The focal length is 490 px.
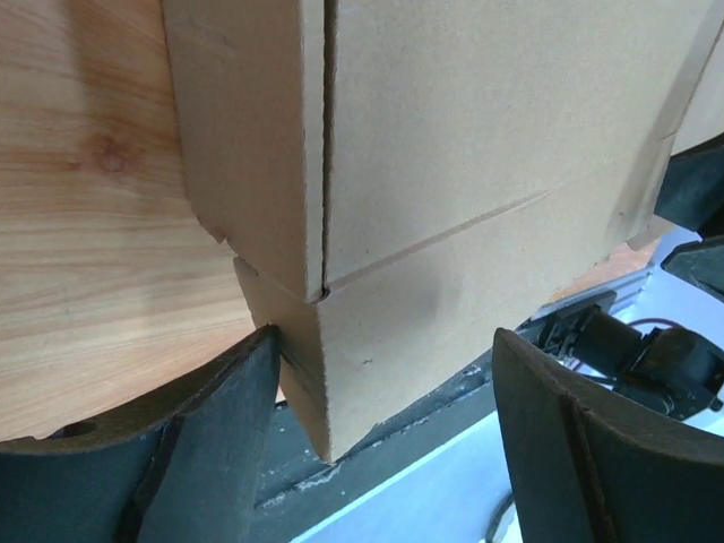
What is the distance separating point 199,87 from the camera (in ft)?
0.388

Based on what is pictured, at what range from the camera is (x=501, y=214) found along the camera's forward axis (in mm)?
159

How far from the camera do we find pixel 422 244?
0.439 feet

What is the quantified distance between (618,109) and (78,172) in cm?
19.1

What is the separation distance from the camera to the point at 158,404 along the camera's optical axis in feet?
0.281

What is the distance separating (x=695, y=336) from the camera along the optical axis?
0.468m

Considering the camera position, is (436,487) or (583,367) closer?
(436,487)

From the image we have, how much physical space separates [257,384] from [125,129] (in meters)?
0.075

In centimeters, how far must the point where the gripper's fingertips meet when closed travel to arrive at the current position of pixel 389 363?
0.9

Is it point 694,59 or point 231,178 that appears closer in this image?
point 231,178

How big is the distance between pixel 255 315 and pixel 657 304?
31.74 inches

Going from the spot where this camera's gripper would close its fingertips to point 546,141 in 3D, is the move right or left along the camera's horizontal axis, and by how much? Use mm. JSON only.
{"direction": "right", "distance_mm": 54}

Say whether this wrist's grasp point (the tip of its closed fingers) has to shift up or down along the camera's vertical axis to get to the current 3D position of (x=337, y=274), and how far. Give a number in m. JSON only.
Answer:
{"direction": "up", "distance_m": 0.018}

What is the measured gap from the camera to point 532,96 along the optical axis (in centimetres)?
14.0

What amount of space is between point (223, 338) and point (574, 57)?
6.16 inches

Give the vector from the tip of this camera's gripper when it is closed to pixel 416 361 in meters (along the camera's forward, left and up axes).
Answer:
(0.013, -0.011, -0.011)

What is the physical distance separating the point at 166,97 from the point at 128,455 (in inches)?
4.07

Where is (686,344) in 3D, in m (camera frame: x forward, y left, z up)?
(0.466, -0.323, -0.073)

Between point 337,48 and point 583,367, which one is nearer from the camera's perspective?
point 337,48

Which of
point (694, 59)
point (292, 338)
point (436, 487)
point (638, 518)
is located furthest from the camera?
point (436, 487)

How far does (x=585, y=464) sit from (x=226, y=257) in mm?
134

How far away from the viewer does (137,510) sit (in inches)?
2.52

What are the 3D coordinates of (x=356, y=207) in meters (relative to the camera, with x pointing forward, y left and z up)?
(0.109, 0.001, 0.014)

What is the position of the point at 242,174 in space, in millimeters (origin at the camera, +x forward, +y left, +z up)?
(115, 28, 22)

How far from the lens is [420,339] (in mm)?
157

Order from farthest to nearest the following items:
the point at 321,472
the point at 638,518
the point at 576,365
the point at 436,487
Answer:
1. the point at 576,365
2. the point at 436,487
3. the point at 321,472
4. the point at 638,518

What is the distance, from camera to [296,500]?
0.283 m
